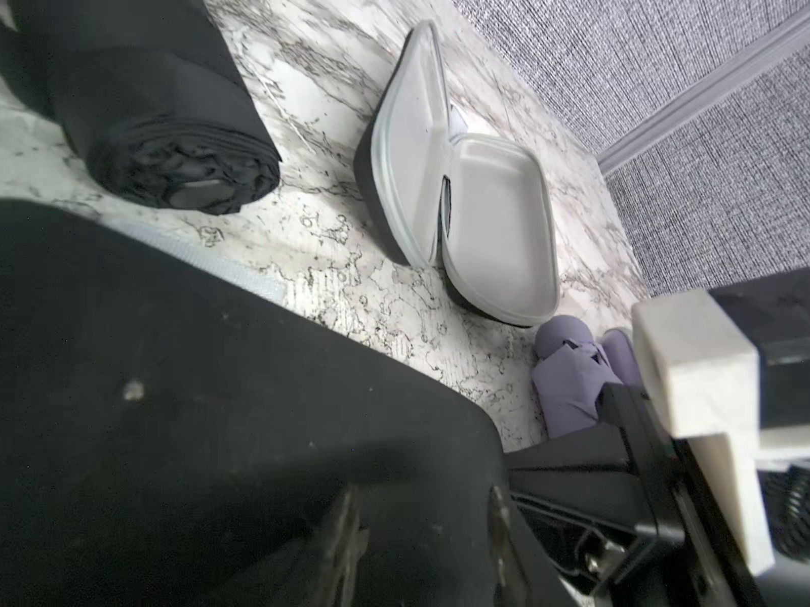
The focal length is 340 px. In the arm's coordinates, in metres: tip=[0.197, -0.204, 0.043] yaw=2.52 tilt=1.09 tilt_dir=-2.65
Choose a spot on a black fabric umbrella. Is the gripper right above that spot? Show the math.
Black fabric umbrella: pixel (125, 68)
Where the gripper would land: (399, 501)
Gap right in the image ≈ -0.095 m
Gap up in the image ≈ 0.108 m
Image right, in the arm's axes = (cos(yaw), sin(yaw)) = (cos(2.52), sin(2.52)) = (-0.813, 0.582)
Image up, in the arm's axes = (-sin(yaw), cos(yaw)) = (-0.582, -0.813)
Move = gap right × image right + gap up × image up = -0.095 × (-0.813, 0.582) + 0.108 × (-0.582, -0.813) = (0.014, -0.143) m
New position = tip + move = (0.197, -0.204) + (0.014, -0.143) = (0.211, -0.347) m
Length of the move = √(0.014² + (-0.143)²) = 0.144 m
Lined up (within 0.02 m)? 0.144 ≥ 0.02, so no
